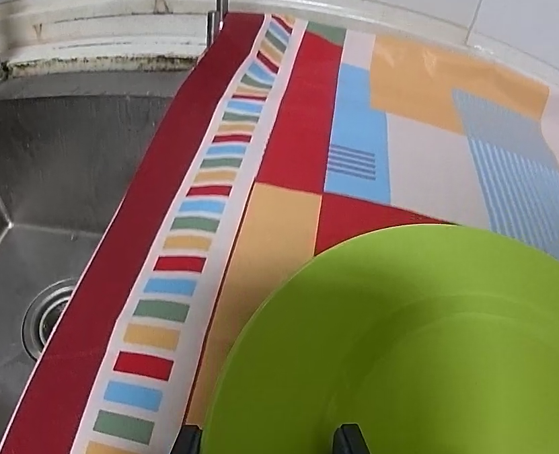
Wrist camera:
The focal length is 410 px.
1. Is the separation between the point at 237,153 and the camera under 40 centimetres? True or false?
true
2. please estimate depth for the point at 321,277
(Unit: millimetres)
140 millimetres
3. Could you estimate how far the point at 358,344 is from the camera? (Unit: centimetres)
13.1 centimetres
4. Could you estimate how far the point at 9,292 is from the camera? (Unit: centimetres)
40.0 centimetres
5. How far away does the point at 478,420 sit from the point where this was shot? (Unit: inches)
4.9 inches
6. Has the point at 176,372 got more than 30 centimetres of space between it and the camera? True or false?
false
